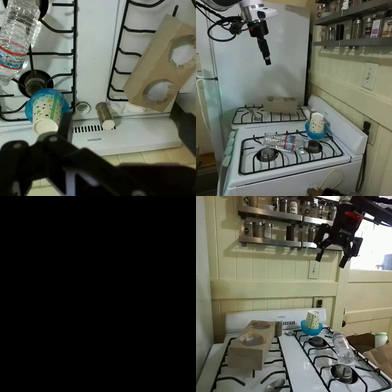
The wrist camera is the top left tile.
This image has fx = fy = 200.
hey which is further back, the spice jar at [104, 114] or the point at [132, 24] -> the spice jar at [104, 114]
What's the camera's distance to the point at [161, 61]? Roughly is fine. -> 46 centimetres
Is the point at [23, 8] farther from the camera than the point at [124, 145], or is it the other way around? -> the point at [124, 145]
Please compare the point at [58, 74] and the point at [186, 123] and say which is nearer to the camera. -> the point at [186, 123]
